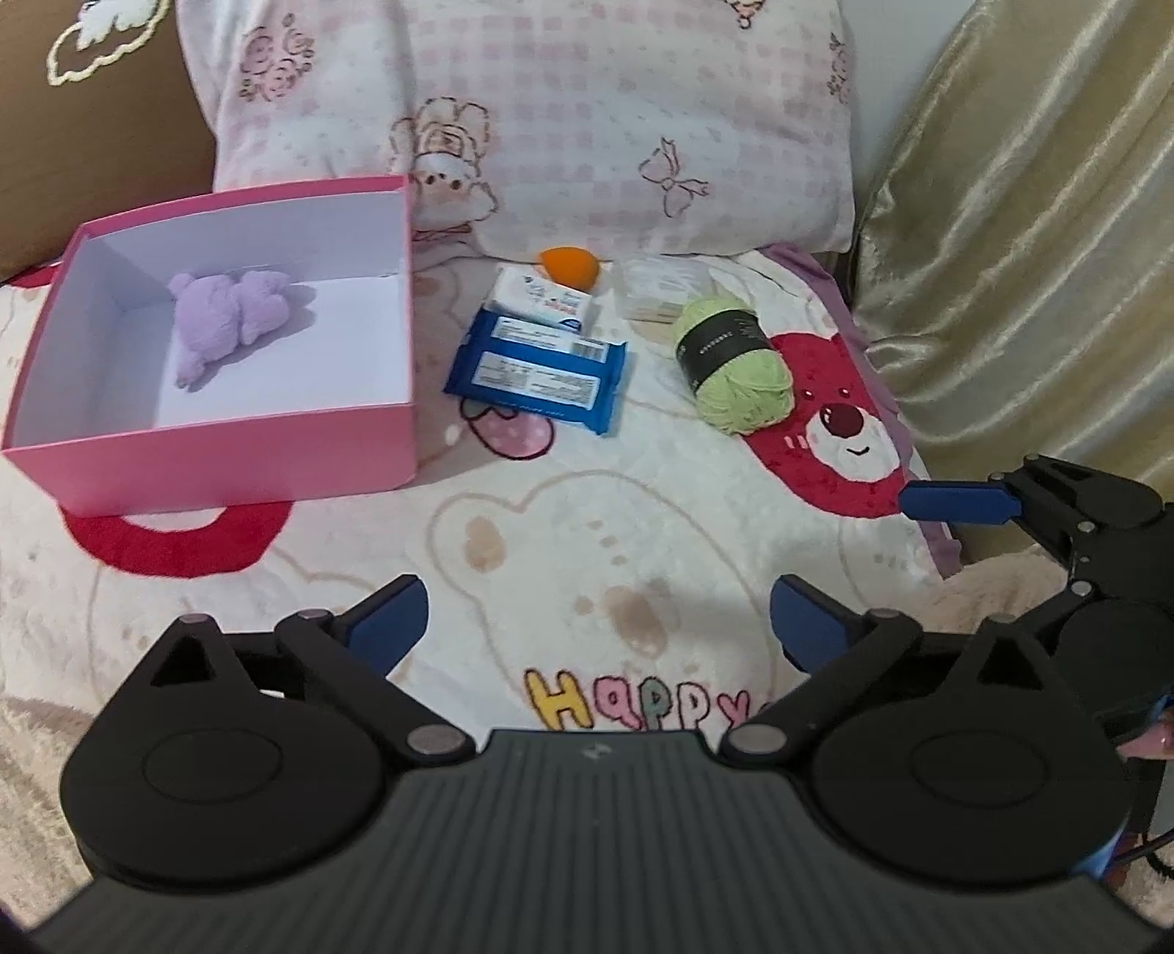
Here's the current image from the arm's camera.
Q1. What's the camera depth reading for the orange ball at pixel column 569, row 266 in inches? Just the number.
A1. 18.3

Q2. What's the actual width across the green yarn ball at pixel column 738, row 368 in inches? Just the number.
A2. 2.9

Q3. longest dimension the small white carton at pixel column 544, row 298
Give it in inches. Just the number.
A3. 3.4

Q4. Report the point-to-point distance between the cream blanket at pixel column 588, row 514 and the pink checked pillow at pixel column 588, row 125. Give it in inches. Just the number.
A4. 13.3

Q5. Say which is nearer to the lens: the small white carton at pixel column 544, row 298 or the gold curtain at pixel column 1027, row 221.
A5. small white carton

